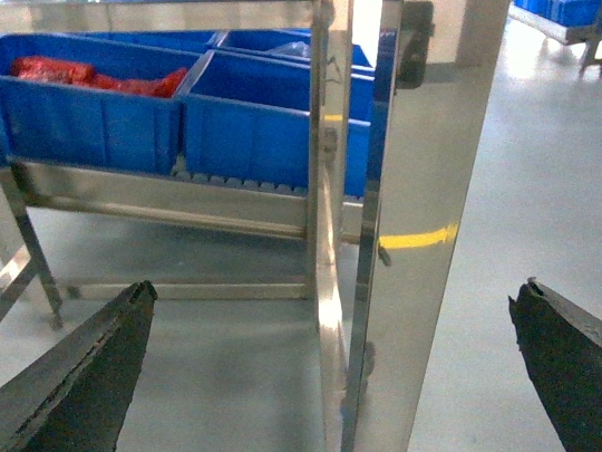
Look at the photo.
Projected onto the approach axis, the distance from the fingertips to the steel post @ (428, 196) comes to 8.6 cm.
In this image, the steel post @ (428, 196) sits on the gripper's right.
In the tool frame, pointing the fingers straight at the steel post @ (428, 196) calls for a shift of 4.7 cm right and 2.4 cm down.
